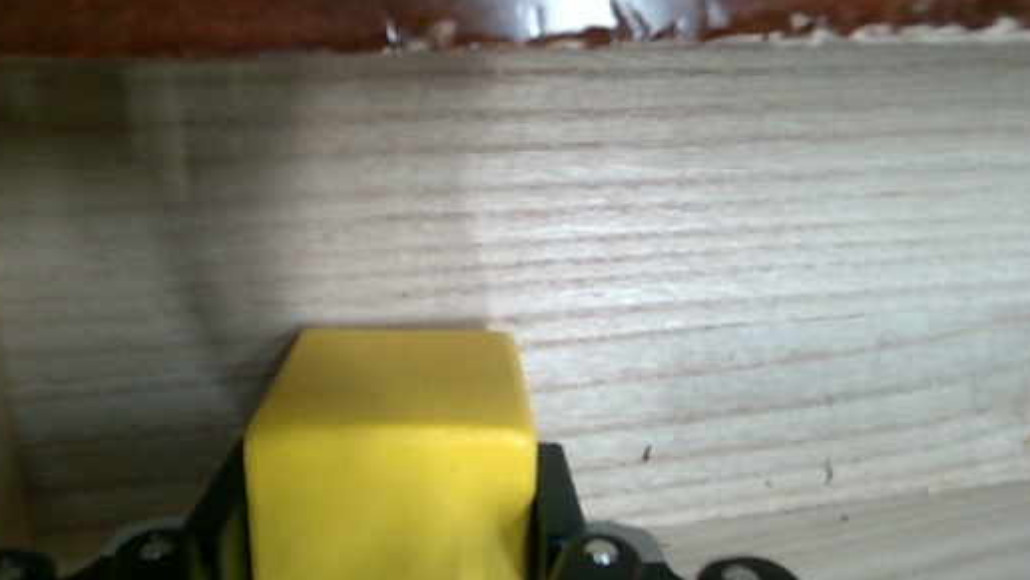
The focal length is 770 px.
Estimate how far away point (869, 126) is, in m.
0.189
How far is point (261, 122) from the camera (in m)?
0.166
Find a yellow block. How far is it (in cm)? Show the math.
Position in the image: (391, 439)
Edges: (250, 504), (528, 504)
Apparent size = 528 - 250 = 278 px
Real size ≈ 4.8 cm
Distance = focal length * real size / apparent size = 770 * 4.8 / 278 = 13.3 cm
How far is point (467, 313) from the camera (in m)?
0.181
